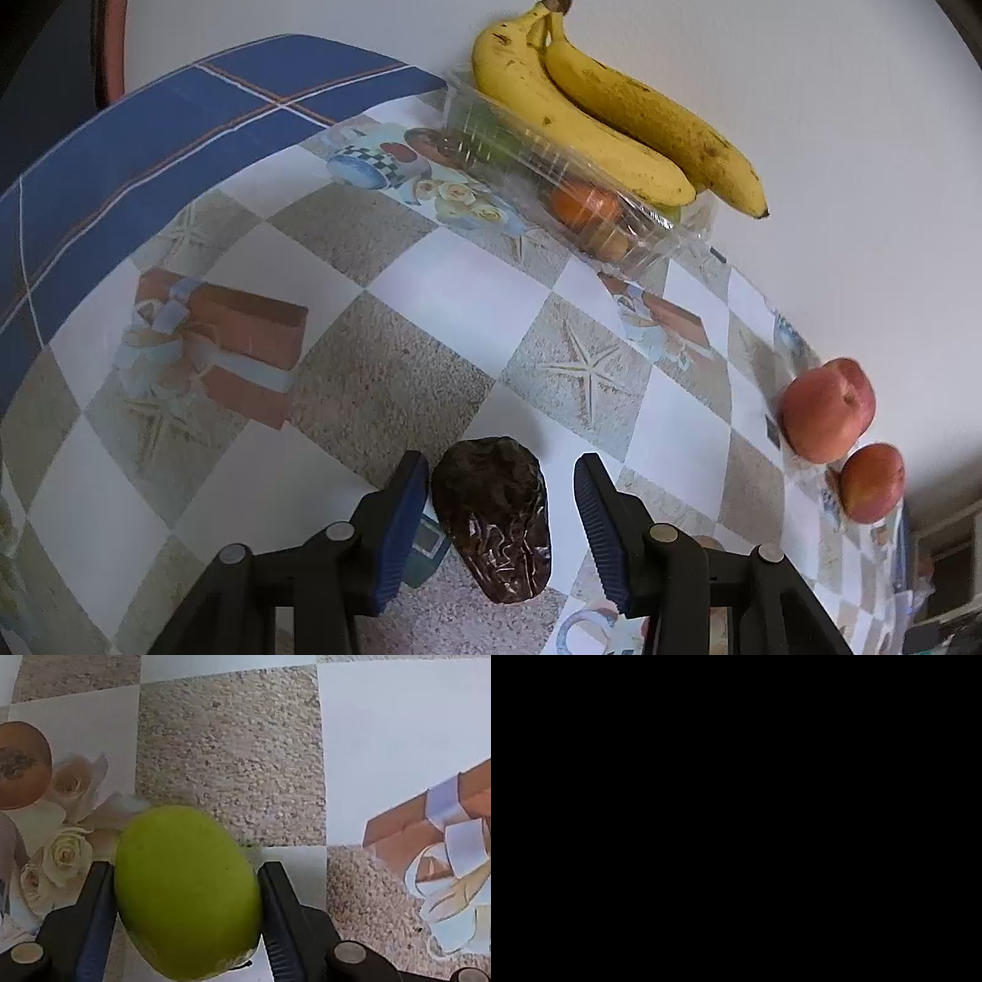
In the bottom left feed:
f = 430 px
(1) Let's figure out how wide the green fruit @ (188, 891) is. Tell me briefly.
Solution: I'd say 1.4 inches.
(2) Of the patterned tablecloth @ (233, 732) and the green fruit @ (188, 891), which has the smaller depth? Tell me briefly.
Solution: The green fruit, by the look of it.
